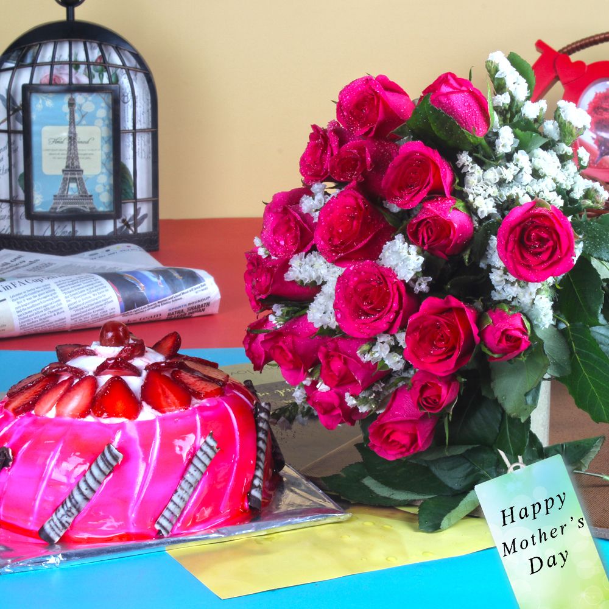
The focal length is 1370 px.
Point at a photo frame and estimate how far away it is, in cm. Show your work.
Position in the image: (72, 152)
Opposite edges: (69, 85), (73, 220)
Apparent span = √((73 − 69)² + (220 − 85)²) = 135 px
Physical span ≈ 15.6 cm
Depth = focal length × physical span ÷ apparent span = 1370 × 15.6 ÷ 135 = 158.3 cm
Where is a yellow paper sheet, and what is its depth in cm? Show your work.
Position in the image: (328, 552)
Opposite edges: (184, 567), (486, 530)
Apparent span = √((486 − 184)² + (567 − 530)²) = 304 px
Physical span ≈ 17.9 cm
Depth = focal length × physical span ÷ apparent span = 1370 × 17.9 ÷ 304 = 80.7 cm
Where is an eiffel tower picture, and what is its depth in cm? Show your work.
Position in the image: (72, 176)
Opposite edges: (70, 95), (73, 212)
Apparent span = √((73 − 70)² + (212 − 95)²) = 117 px
Physical span ≈ 13.5 cm
Depth = focal length × physical span ÷ apparent span = 1370 × 13.5 ÷ 117 = 158.1 cm
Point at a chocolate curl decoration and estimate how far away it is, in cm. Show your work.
Position in the image: (260, 454)
Opposite edges: (255, 509), (265, 402)
Apparent span = √((265 − 255)² + (509 − 402)²) = 107 px
Physical span ≈ 6.7 cm
Depth = focal length × physical span ÷ apparent span = 1370 × 6.7 ÷ 107 = 85.8 cm
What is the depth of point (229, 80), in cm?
198.6
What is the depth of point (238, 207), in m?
2.049
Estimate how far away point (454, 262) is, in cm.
81.6
